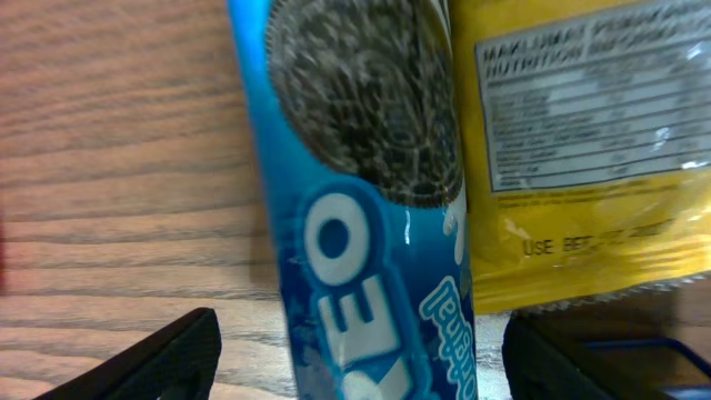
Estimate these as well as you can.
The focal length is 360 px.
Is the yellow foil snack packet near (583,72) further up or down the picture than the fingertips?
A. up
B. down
A.

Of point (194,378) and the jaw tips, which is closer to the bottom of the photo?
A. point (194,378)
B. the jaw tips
A.

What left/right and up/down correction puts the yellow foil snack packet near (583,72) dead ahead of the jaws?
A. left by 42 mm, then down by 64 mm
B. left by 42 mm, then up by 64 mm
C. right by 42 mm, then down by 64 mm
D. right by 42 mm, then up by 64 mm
D.

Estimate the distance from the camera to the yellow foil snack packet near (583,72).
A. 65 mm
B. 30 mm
A.

